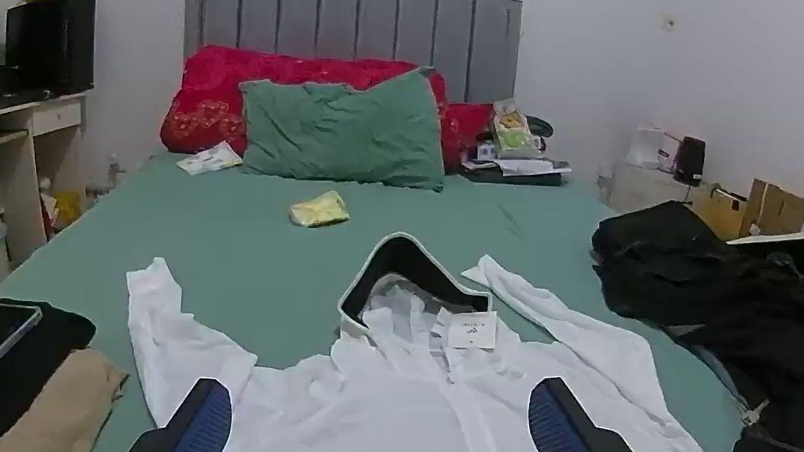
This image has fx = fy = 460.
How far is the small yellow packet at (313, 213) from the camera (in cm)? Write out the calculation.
Physical span ≈ 12.1 cm
Edges: (293, 221), (345, 203)
Span in the image = √((345 − 293)² + (221 − 203)²) = 55 px
Depth = focal length × physical span / span in the image = 460 × 12.1 / 55 = 101.2 cm
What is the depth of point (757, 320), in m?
0.528
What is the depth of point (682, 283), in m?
0.659
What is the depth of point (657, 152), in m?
2.150
